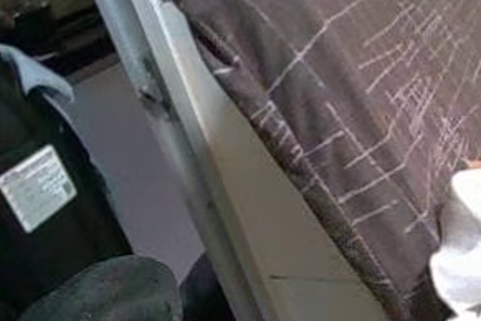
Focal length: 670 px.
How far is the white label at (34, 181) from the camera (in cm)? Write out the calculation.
Physical size ≈ 4.7 cm
Opposite edges: (22, 162), (54, 213)
Size in the image = √((54 - 22)² + (213 - 162)²) = 60 px
Distance from the camera = focal length · physical size / size in the image = 670 · 4.7 / 60 = 52.5 cm
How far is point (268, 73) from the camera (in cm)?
36.8
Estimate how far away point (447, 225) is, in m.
0.378
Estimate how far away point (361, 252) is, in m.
0.398
